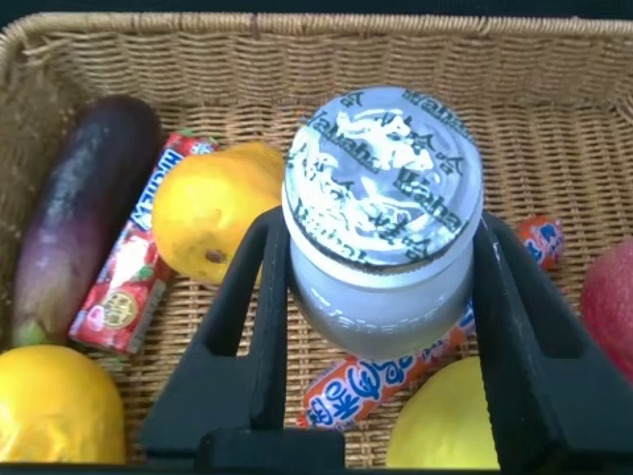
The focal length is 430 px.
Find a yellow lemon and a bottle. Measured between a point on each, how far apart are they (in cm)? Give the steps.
Yellow lemon: pixel (41, 403), depth ≈ 16.6 cm
Bottle: pixel (381, 197), depth ≈ 8.3 cm
Offset in the image plane ≈ 14.5 cm
Depth offset = 16.6 - 8.3 = 8.3 cm
Distance = sqrt(offset in the image plane^2 + depth offset^2) = sqrt(14.5^2 + 8.3^2) = 16.7 cm
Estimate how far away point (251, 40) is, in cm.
23.8
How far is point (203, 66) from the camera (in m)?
0.252
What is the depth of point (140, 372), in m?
0.220
